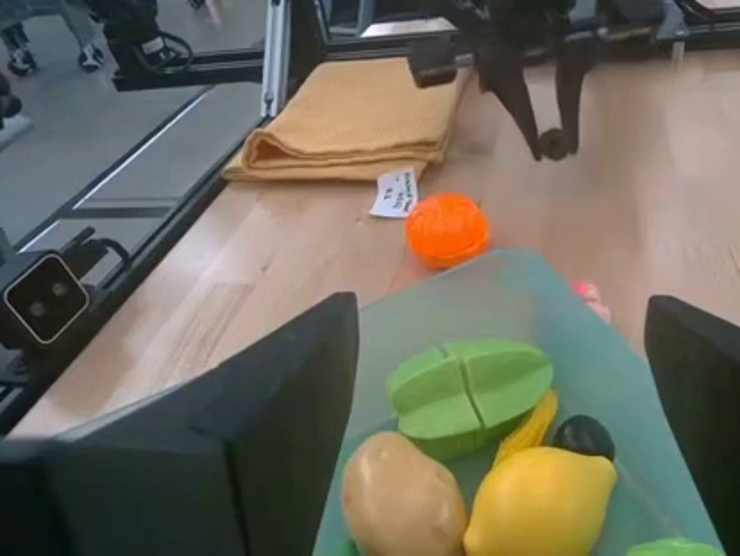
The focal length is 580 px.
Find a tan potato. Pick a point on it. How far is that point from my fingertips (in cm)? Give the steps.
Where the fingertips would meet: pixel (510, 327), depth: about 10.9 cm
Tan potato: pixel (403, 501), depth: about 21.2 cm
Ahead = object depth - fingertip depth = 21.2 - 10.9 = 10.3 cm
Right of the fingertips: about -2.9 cm
Down from the fingertips: about 8.2 cm
Distance = sqrt(ahead^2 + right^2 + down^2) = sqrt(10.3^2 + (-2.9)^2 + 8.2^2) = 13.5 cm
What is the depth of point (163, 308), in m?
0.379
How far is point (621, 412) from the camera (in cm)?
24.0
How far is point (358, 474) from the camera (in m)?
0.226
